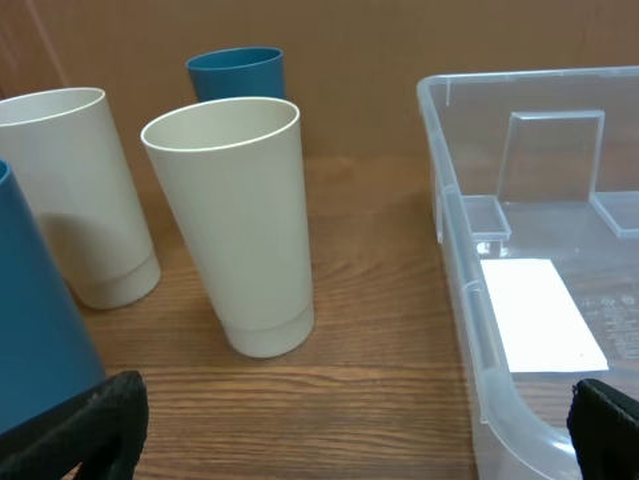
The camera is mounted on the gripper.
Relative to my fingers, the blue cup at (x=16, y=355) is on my left.
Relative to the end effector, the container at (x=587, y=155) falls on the right.
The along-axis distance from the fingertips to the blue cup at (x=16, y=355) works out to 99 mm.
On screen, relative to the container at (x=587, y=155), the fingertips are lower.
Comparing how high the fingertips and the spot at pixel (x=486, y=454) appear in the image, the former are higher.
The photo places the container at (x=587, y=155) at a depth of 429 mm.
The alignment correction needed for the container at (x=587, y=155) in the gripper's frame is 225 mm right and 40 mm down.
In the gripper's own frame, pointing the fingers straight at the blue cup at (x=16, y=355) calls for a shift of 176 mm left and 76 mm down.
